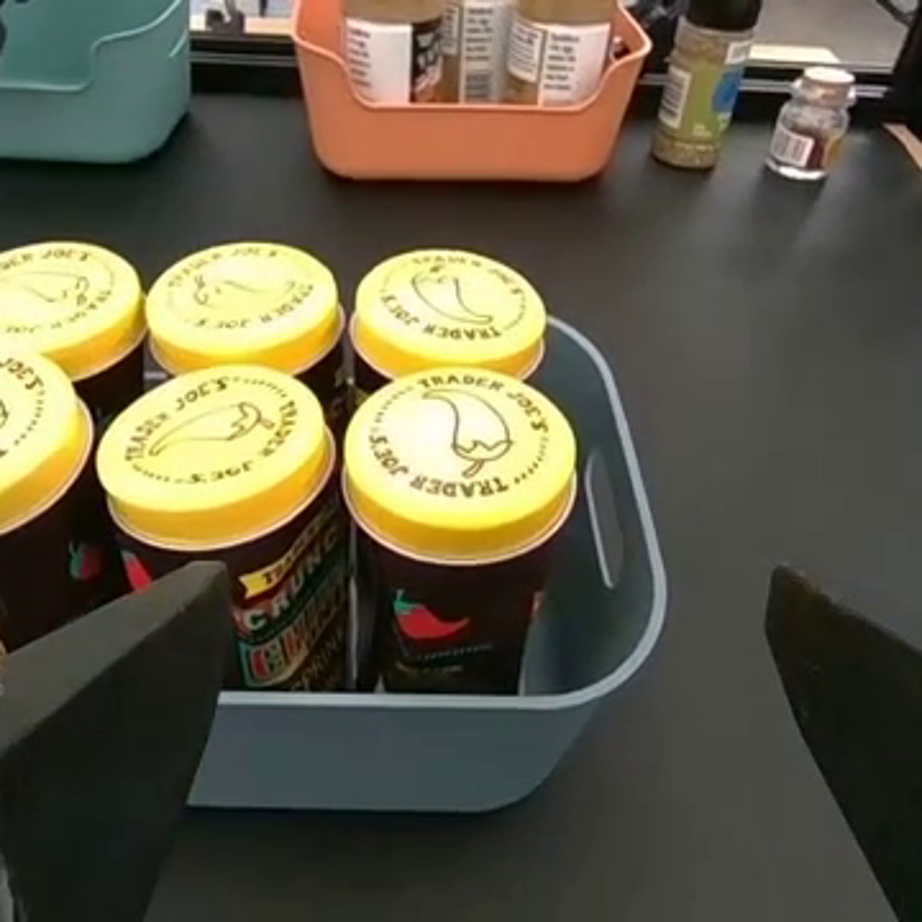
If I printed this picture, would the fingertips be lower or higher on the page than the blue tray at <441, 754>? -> Higher
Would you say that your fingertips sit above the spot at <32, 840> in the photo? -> Yes
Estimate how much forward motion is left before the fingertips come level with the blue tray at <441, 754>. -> Approximately 5.7 cm
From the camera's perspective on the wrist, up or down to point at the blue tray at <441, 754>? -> Down
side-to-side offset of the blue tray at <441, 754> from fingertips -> 0.6 cm to the left
